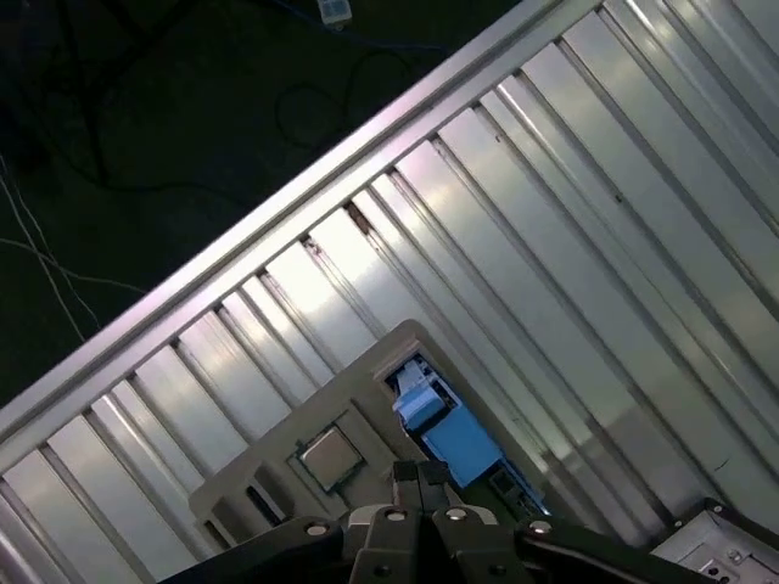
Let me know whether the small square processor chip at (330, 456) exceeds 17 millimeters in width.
yes
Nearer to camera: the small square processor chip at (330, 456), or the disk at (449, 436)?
The disk sits closer.
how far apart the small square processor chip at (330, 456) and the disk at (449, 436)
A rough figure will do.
Around 16 centimeters.
